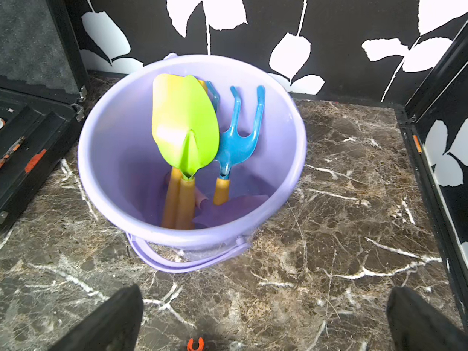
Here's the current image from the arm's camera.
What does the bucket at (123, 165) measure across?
It measures about 8.1 in.

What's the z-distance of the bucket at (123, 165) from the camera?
The depth is 10.8 in.

